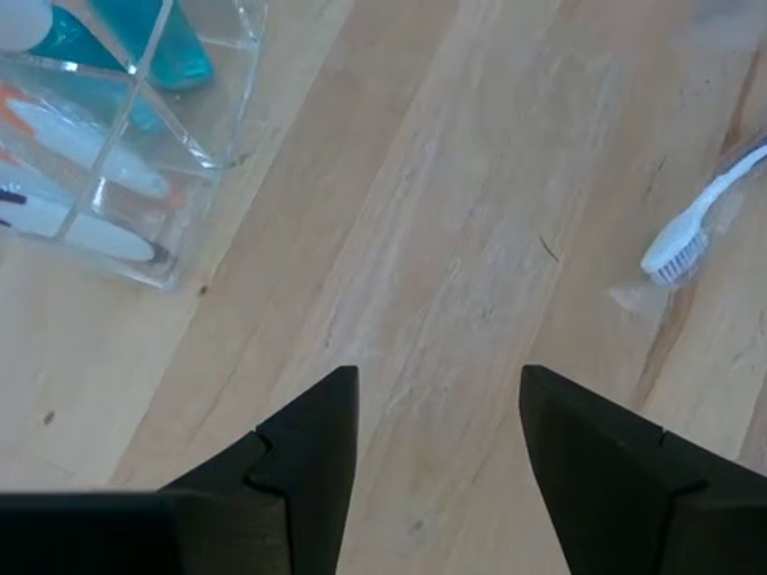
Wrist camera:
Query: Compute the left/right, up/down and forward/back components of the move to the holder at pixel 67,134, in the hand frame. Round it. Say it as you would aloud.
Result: Left five inches, up two inches and forward four inches.
